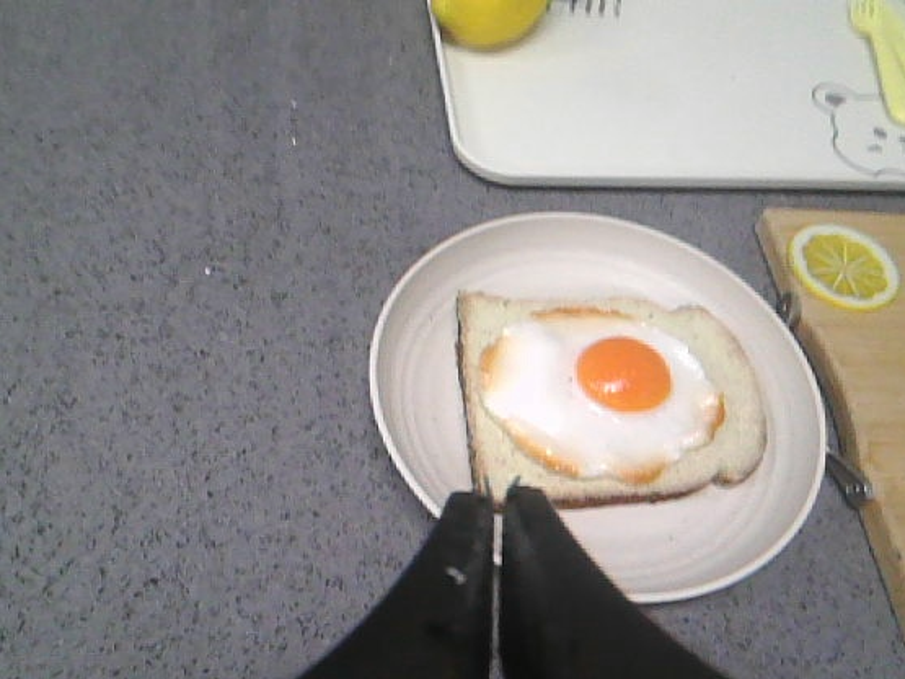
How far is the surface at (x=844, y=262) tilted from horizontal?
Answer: Approximately 1 degree.
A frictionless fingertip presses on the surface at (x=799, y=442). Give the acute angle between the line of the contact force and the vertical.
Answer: Approximately 50 degrees.
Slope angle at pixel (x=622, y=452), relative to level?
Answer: Approximately 6 degrees.
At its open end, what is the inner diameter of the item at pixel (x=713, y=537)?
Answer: Approximately 0.186 metres.
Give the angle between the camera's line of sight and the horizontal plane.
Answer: Approximately 53 degrees.
